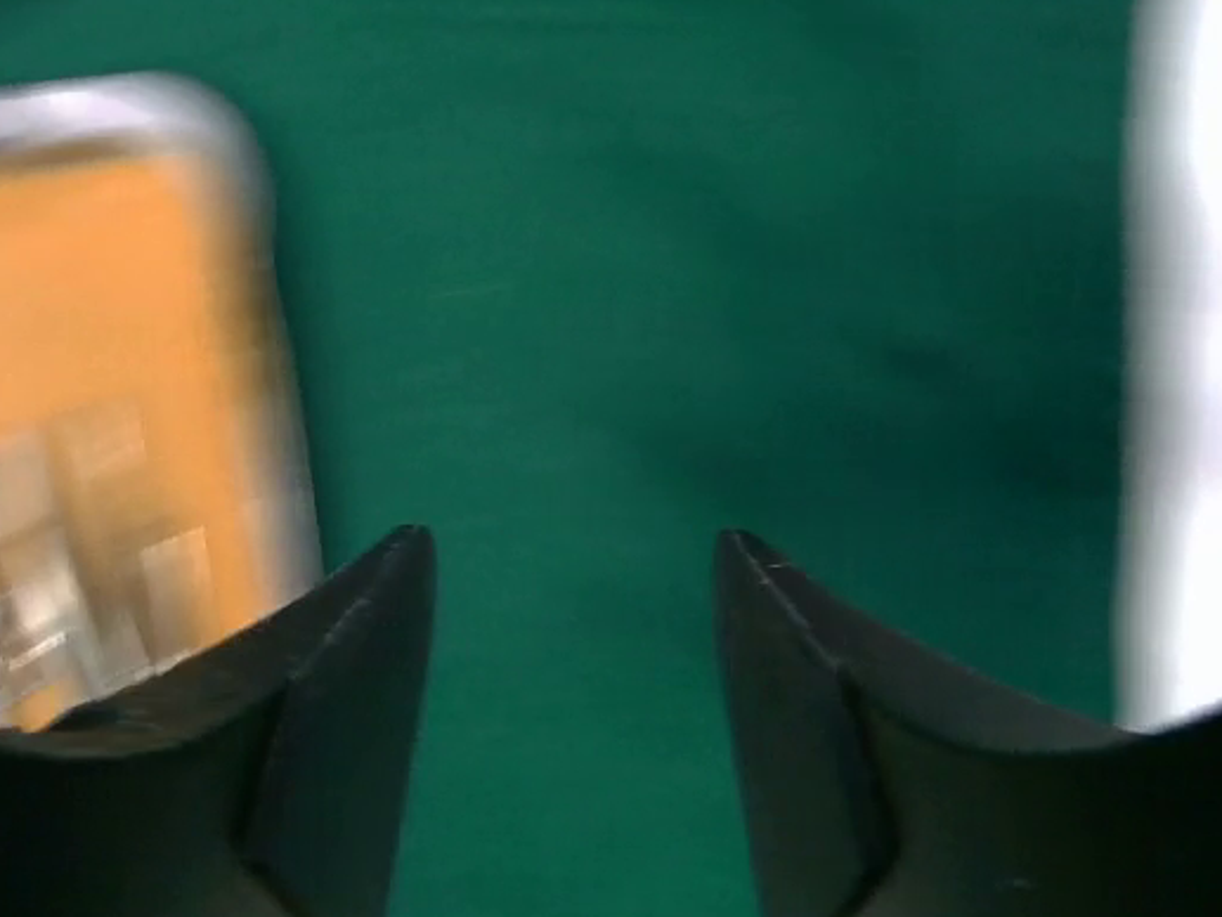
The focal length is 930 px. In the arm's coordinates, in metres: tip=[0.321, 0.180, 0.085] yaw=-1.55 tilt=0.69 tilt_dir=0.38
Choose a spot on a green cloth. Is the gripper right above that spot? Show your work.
Green cloth: pixel (698, 173)
Spot straight below the gripper: (654, 423)
Error right in the image ≈ 0.008 m
Error up in the image ≈ 0.058 m
Image right, in the arm's axes = (cos(yaw), sin(yaw)) = (cos(-1.55), sin(-1.55)) = (0.021, -1.000)
Image up, in the arm's axes = (-sin(yaw), cos(yaw)) = (1.000, 0.021)
Move = error right * image right + error up * image up = 0.008 * (0.021, -1.000) + 0.058 * (1.000, 0.021) = (0.058, -0.007) m
Target = tip + move = (0.321, 0.180) + (0.058, -0.007) = (0.379, 0.173) m
Length of the move = sqrt(0.058^2 + (-0.007)^2) = 0.058 m
Lined up (within 0.02 m)? 0.058 >= 0.02, so no
